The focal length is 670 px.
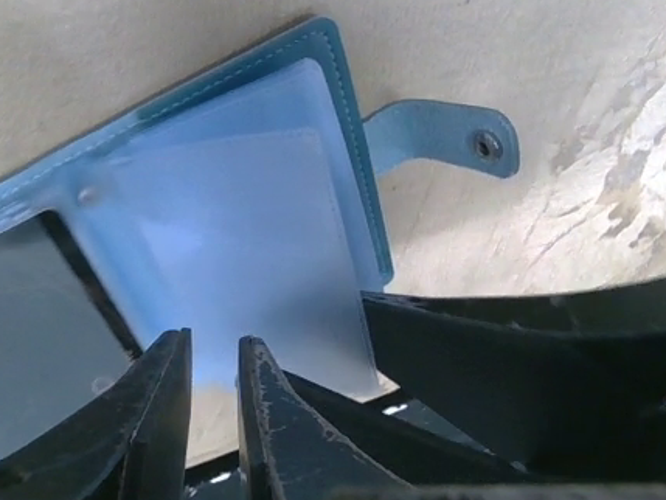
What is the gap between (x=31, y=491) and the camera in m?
0.063

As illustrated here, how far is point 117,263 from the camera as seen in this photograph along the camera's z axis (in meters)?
0.178

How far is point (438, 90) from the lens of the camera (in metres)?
0.217

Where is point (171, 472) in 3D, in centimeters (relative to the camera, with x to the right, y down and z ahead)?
(-2.6, 3.5, 10.4)

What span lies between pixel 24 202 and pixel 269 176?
6.5 centimetres

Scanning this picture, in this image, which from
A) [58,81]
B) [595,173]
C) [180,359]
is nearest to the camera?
[180,359]

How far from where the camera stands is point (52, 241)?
0.163 meters

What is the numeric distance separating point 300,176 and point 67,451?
0.121 meters

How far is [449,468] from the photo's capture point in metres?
0.138

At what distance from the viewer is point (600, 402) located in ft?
0.516

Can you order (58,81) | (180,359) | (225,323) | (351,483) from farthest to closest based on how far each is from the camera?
(225,323)
(58,81)
(180,359)
(351,483)

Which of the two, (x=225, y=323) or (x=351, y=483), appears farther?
(x=225, y=323)

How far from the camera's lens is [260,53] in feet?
0.560

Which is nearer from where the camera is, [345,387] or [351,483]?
[351,483]

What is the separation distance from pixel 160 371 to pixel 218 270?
0.269 ft

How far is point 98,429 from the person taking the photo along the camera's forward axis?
8.7cm

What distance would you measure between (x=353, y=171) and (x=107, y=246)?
76 mm

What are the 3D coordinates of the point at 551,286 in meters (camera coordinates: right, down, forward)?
(0.100, 0.017, 0.324)

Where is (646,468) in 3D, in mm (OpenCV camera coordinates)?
(62, 43, 142)

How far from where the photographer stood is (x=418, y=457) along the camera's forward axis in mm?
143

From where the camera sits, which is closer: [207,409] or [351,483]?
[351,483]

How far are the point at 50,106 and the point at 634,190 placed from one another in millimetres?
258

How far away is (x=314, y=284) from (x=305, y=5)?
80mm
